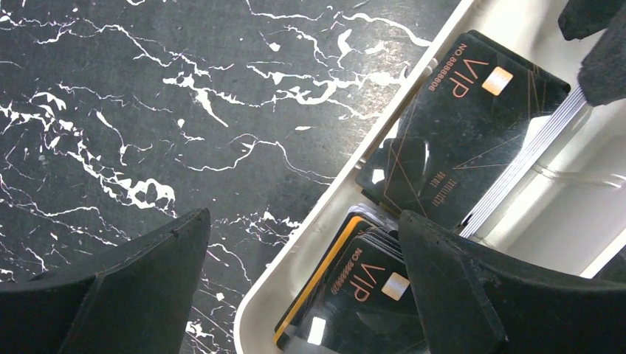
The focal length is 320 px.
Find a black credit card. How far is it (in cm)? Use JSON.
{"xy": [477, 110], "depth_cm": 14.8}
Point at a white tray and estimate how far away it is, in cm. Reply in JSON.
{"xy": [516, 22], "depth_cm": 18.3}
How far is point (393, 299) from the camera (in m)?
0.143
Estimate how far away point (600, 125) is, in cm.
17.2
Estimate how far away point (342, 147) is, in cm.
21.5
